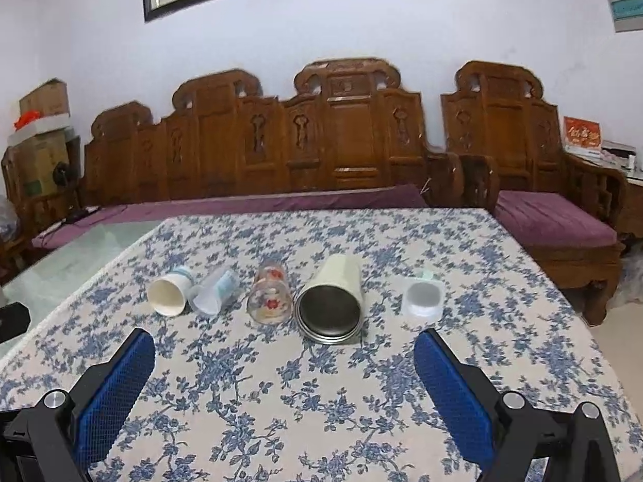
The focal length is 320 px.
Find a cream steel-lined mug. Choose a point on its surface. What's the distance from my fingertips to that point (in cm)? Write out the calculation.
Where the fingertips would meet: pixel (286, 331), depth ~ 12.9 cm
Cream steel-lined mug: pixel (330, 304), depth ~ 43.1 cm
Ahead = object depth - fingertip depth = 43.1 - 12.9 = 30.2 cm
Right of the fingertips ~ 6.3 cm
Down from the fingertips ~ 4.7 cm
Distance = sqrt(ahead**2 + right**2 + down**2) = sqrt(30.2**2 + 6.3**2 + 4.7**2) = 31.2 cm
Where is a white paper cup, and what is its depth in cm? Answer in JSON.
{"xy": [168, 292], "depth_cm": 49.9}
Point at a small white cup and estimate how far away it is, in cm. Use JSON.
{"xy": [424, 297], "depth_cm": 42.0}
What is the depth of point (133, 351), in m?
0.09
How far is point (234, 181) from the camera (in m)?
1.62
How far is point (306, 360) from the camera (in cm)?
38.9
